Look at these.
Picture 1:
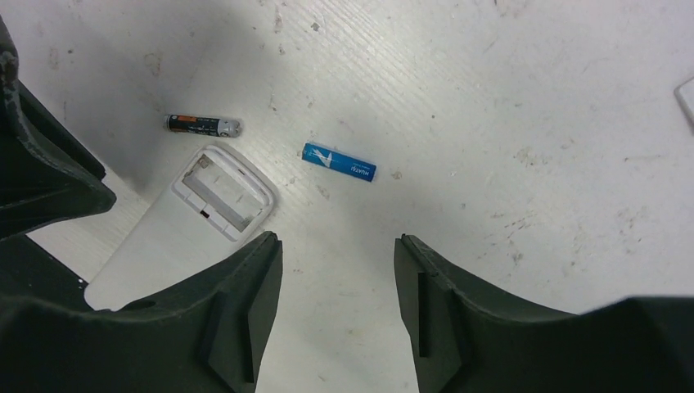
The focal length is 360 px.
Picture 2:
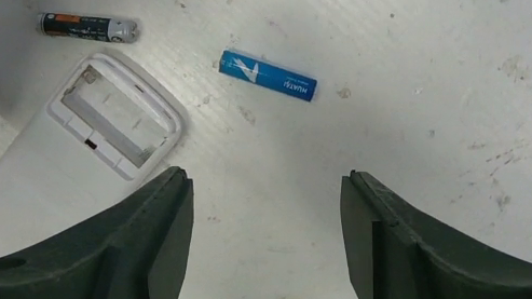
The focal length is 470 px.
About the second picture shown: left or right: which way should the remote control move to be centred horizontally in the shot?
right

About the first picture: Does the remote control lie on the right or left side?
left

